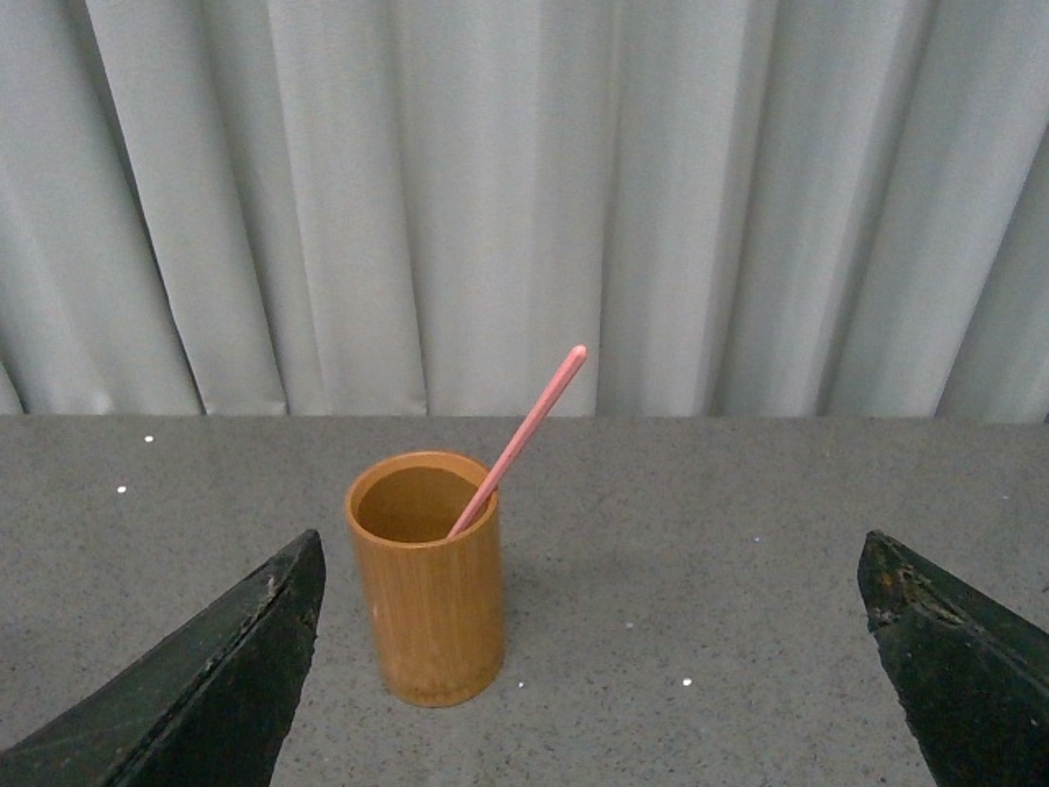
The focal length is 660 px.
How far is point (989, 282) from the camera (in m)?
0.62
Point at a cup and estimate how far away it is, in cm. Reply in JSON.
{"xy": [431, 586], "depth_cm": 32.9}
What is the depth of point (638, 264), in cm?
60.2
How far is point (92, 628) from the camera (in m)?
0.43
